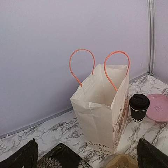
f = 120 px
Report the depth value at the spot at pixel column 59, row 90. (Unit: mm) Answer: roughly 613 mm
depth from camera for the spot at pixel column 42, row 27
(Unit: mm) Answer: roughly 451 mm
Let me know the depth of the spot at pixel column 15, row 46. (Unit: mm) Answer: roughly 436 mm
